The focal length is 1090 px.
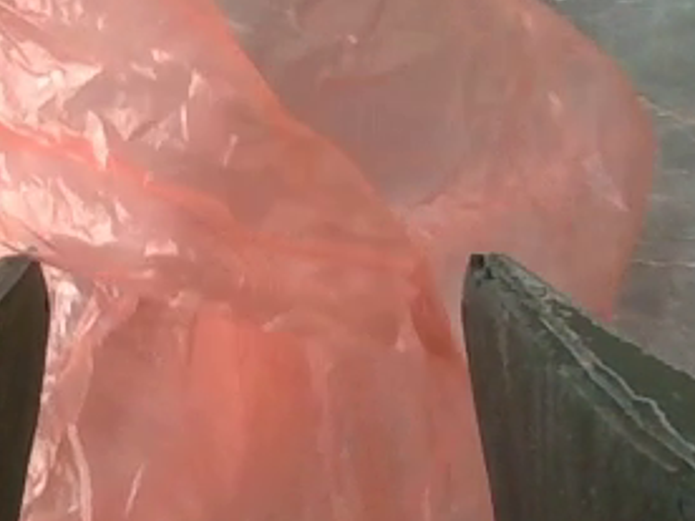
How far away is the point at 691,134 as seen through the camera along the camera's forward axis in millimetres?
313

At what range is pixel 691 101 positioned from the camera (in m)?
0.318

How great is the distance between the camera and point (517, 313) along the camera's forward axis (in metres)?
0.121

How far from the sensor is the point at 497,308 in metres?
0.129

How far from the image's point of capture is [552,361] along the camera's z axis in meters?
0.107

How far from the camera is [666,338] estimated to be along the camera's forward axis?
29.0cm

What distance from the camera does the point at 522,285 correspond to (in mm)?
128

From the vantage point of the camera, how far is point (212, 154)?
0.516 ft
